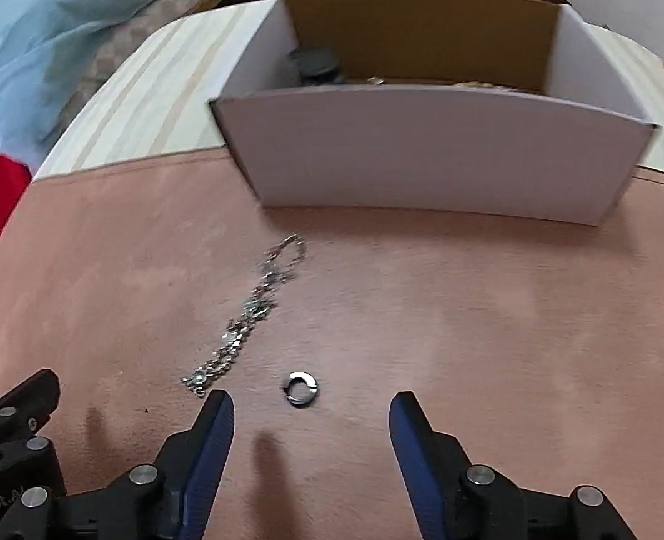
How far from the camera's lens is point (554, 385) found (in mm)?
132

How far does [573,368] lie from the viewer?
133mm

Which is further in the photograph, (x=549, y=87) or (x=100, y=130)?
(x=100, y=130)

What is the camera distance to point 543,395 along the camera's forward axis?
13.0cm

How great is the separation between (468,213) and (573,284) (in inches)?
2.39

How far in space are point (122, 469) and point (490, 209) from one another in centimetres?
20.7

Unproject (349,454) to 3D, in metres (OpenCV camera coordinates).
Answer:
(0.007, 0.068, 0.131)

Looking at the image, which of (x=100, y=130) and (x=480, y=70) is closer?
(x=480, y=70)

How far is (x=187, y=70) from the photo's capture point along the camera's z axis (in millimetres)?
292

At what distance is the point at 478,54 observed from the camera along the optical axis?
0.676ft

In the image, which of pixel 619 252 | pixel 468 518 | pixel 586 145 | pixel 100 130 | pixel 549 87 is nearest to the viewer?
pixel 468 518

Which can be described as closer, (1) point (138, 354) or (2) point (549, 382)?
(2) point (549, 382)

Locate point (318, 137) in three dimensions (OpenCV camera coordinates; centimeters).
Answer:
(-0.5, -5.3, 14.7)

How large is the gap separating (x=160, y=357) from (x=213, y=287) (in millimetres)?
41

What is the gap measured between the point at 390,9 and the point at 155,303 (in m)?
0.213

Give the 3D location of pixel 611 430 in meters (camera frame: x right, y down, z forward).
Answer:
(0.117, 0.062, 0.117)

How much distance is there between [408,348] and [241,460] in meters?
0.080

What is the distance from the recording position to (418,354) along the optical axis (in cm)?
14.7

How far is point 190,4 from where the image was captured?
1.701 feet

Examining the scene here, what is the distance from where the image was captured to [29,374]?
0.166 metres

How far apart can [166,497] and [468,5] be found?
261 millimetres

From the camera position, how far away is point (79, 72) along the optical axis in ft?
1.125

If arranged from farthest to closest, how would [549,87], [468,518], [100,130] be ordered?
1. [100,130]
2. [549,87]
3. [468,518]
